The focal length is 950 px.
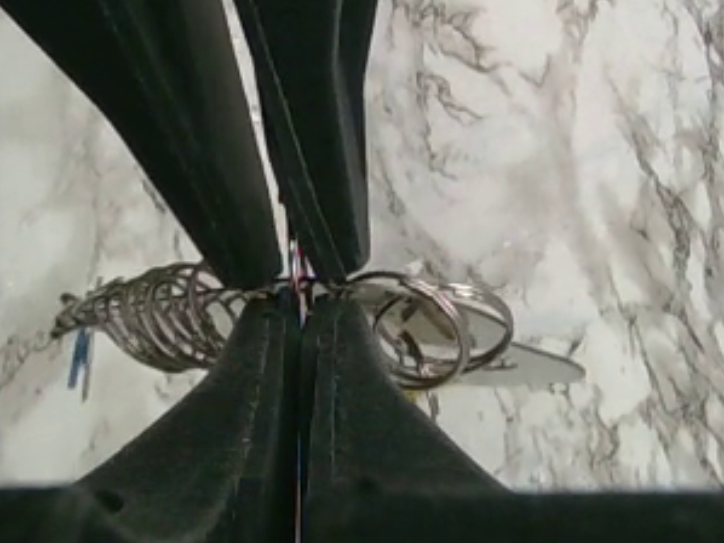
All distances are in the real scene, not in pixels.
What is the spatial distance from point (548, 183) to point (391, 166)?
0.07m

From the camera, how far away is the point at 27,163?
38.5 cm

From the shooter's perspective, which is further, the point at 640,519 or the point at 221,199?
the point at 221,199

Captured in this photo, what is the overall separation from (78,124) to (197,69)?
0.29 meters

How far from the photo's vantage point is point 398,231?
0.41 m

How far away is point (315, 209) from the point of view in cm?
13.3

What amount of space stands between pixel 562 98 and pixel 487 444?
164mm

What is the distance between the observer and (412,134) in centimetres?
42.3

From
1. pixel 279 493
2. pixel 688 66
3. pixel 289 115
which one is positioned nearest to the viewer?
pixel 279 493

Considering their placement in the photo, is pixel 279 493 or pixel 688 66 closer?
pixel 279 493

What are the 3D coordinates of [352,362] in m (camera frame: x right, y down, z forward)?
(-0.001, 0.010, 0.112)

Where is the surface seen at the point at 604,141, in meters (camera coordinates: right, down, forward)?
(0.114, -0.061, 0.444)

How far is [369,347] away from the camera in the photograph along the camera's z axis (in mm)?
118

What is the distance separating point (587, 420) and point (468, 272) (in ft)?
0.27

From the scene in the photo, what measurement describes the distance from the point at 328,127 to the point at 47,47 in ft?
0.12

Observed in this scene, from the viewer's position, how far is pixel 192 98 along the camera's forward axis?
121 millimetres

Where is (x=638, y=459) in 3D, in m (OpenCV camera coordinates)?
(0.119, 0.080, 0.417)

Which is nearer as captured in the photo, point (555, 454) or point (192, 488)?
point (192, 488)

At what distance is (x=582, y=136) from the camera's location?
442 millimetres

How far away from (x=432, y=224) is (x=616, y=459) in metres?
0.13

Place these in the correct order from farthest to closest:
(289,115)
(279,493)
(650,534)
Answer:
1. (289,115)
2. (279,493)
3. (650,534)

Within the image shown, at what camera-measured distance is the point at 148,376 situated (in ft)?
1.25

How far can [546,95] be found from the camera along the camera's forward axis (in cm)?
44.2
